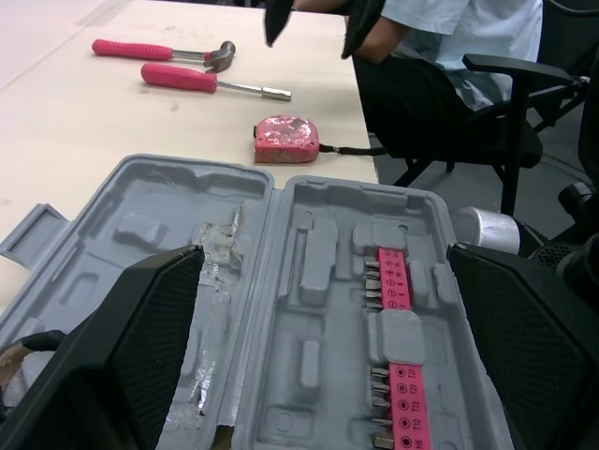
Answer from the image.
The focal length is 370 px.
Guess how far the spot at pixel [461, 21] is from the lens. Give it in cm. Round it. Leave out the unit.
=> 83
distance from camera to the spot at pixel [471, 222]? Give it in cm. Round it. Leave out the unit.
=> 37
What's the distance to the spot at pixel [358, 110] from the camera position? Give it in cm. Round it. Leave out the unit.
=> 40
